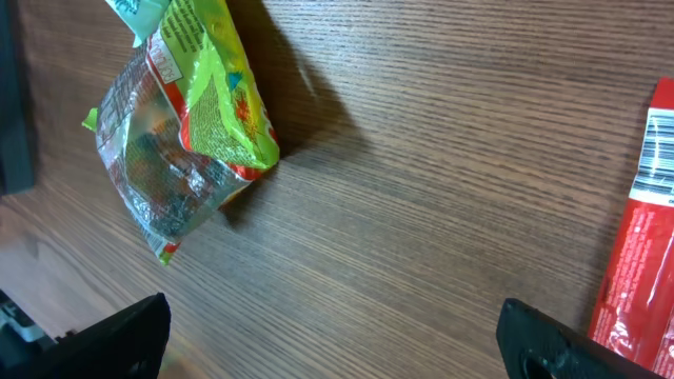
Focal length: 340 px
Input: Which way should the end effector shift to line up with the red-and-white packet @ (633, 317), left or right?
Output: right
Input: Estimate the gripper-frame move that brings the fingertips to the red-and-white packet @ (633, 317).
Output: 116mm to the right, 29mm down and 28mm forward
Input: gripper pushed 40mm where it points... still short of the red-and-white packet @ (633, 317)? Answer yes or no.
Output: no
